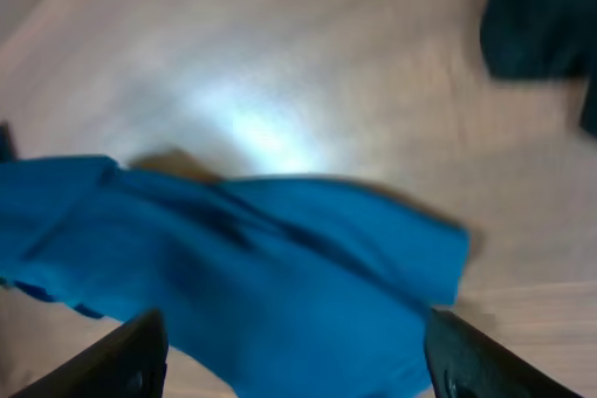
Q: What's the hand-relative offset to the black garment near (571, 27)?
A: 17.1 cm right, then 6.4 cm up, then 19.2 cm forward
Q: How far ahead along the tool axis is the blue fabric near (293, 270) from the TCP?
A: 23.8 cm
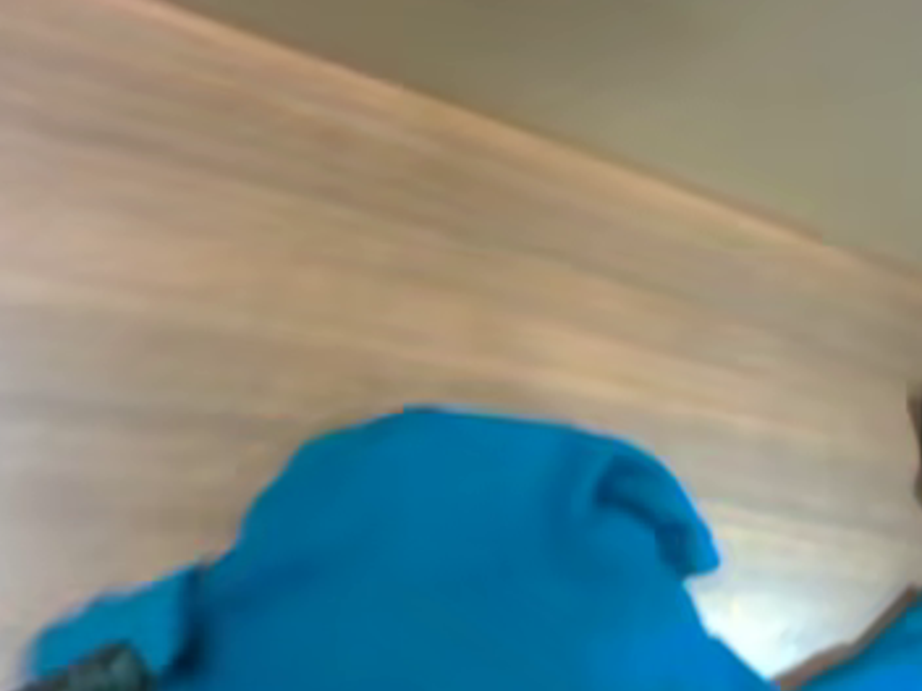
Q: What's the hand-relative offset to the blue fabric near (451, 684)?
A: 5.2 cm left, then 20.5 cm down, then 20.1 cm forward
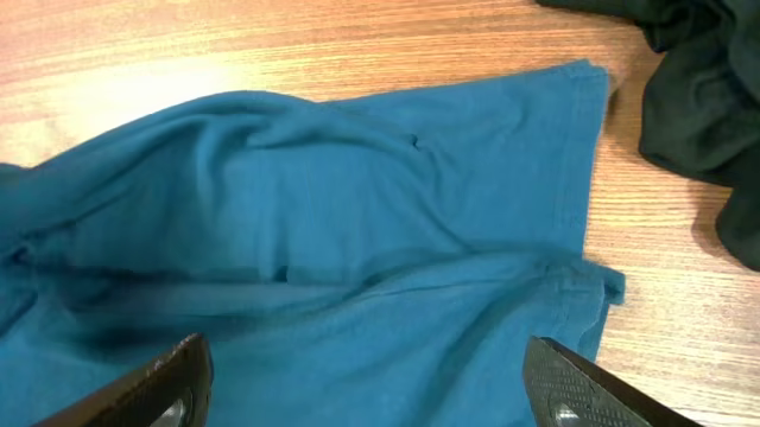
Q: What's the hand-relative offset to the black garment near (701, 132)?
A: 20.0 cm right, then 1.9 cm up, then 16.5 cm forward
